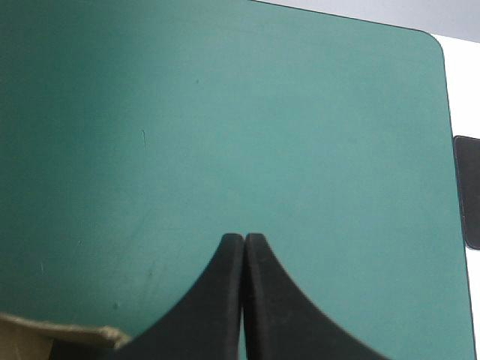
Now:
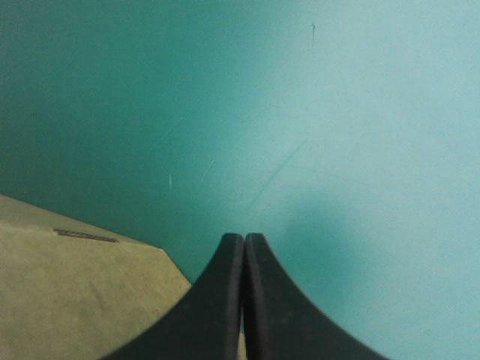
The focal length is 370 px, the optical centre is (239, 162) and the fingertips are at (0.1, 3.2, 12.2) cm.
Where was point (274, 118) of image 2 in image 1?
[124, 197]
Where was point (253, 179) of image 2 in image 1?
[115, 247]
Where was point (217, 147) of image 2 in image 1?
[81, 229]
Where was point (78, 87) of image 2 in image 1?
out of view
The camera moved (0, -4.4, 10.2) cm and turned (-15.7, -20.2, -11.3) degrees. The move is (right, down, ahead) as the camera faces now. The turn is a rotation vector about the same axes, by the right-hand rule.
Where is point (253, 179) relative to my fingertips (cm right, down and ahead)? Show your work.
Same point in image 1: (115, 247)
Lens distortion: small
Without the rotation = (115, 247) rotated by (15.7, 20.2, 11.3) degrees = (247, 130)
Shift in y = 130 − 179 = -49 px
Pixels from centre = 130 − 162 = -32 px
Depth = (focal length × move down − pixels from centre × move ahead) ÷ shift = (370 × (-4.4) − (-32) × 10.2) ÷ (-49) = (-1628 − (-326.4)) ÷ (-49) = -1301.6 ÷ (-49) = 26.6 cm
Right of the camera = (x − centre x) × depth ÷ focal length = (253 − 239) × 26.6 ÷ 370 = 1.0 cm
Down from the camera = (y − centre y) × depth ÷ focal length = (179 − 162) × 26.6 ÷ 370 = 1.2 cm
From the fingertips = (right, down, depth) − fingertips = (1.0, 1.2, 26.6) − (0.1, 3.2, 12.2) = (0.9, -2.0, 14.4) cm
Between the fingers? no
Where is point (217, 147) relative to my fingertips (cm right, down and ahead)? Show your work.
Same point in image 1: (81, 229)
Lens distortion: small
Without the rotation = (81, 229) rotated by (15.7, 20.2, 11.3) degrees = (221, 108)
Shift in y = 108 − 147 = -39 px
Pixels from centre = 108 − 162 = -54 px
Depth = (focal length × move down − pixels from centre × move ahead) ÷ shift = (370 × (-4.4) − (-54) × 10.2) ÷ (-39) = (-1628 − (-550.8)) ÷ (-39) = -1077.2 ÷ (-39) = 27.6 cm
Right of the camera = (x − centre x) × depth ÷ focal length = (217 − 239) × 27.6 ÷ 370 = -1.6 cm
Down from the camera = (y − centre y) × depth ÷ focal length = (147 − 162) × 27.6 ÷ 370 = -1.1 cm
From the fingertips = (right, down, depth) − fingertips = (-1.6, -1.1, 27.6) − (0.1, 3.2, 12.2) = (-1.7, -4.3, 15.4) cm
Between the fingers? no
